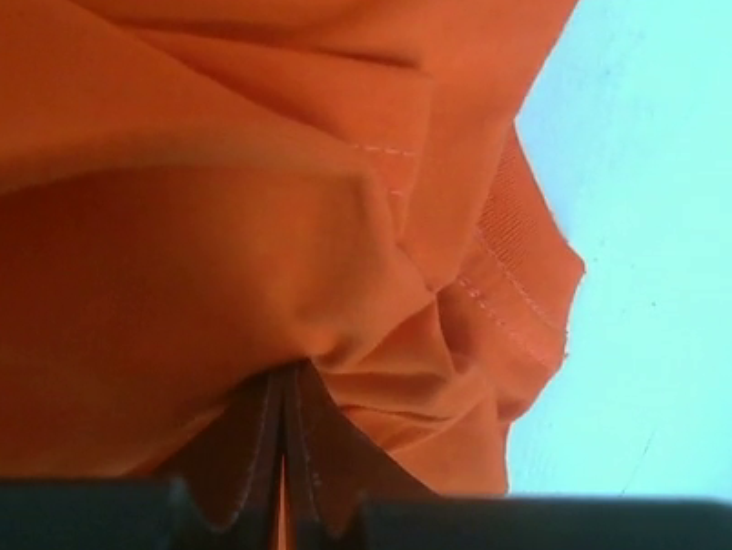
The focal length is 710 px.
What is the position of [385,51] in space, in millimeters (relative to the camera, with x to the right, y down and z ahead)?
(3, -36, 116)

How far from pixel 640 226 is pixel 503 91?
0.306 feet

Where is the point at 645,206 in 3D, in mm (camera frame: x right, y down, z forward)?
(76, -19, 203)

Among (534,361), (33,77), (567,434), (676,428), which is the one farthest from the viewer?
(676,428)

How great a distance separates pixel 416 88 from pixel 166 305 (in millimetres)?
54

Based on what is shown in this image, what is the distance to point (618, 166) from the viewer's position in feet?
0.613

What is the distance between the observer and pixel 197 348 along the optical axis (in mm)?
117

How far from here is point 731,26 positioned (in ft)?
0.580

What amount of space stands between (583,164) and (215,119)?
4.37 inches

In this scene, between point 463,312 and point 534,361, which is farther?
point 534,361

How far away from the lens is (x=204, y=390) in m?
0.121

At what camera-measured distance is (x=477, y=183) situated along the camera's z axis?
140 millimetres

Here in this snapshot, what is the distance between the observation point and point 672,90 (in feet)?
0.589

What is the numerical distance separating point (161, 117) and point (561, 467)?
226 millimetres

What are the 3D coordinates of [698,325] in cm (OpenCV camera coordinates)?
(11.5, 1.7, 26.0)

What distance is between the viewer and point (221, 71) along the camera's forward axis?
4.07 inches

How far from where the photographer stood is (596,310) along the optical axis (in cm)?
22.1

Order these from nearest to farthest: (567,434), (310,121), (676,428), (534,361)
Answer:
1. (310,121)
2. (534,361)
3. (567,434)
4. (676,428)

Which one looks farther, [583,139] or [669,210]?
[669,210]

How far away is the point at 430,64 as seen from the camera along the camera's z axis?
0.397 ft

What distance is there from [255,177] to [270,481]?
48 mm

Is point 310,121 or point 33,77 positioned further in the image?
point 310,121

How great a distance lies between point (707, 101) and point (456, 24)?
0.327ft
